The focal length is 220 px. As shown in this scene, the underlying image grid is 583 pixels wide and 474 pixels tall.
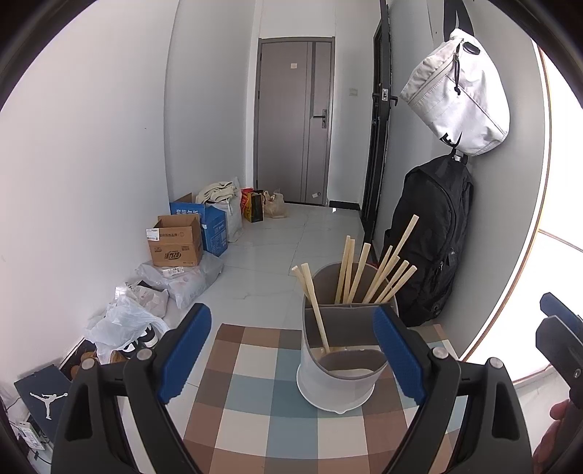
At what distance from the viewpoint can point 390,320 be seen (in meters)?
0.092

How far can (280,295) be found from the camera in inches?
44.33

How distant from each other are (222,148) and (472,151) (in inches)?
75.25

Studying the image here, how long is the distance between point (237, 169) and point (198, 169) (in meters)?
0.787

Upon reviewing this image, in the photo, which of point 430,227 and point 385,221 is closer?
point 430,227

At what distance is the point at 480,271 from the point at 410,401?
31.6cm

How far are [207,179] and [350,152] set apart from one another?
1.515m

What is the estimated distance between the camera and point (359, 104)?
1.944 m

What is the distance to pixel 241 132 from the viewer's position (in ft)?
6.944

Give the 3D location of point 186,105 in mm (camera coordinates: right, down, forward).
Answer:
(-685, -943, 1140)

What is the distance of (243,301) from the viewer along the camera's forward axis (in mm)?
1068

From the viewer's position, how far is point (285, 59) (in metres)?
1.821

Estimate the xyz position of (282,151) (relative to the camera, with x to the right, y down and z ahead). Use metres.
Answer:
(-0.089, -1.084, 2.358)

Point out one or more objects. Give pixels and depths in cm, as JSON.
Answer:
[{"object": "utensil holder", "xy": [339, 368], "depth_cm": 22.2}, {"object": "checkered table", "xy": [255, 401], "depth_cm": 25.8}]

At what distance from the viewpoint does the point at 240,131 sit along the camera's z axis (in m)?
2.097

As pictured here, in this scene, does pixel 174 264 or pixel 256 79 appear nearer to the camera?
pixel 174 264

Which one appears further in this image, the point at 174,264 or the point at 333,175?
the point at 333,175

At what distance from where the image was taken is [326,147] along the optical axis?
88.71 inches
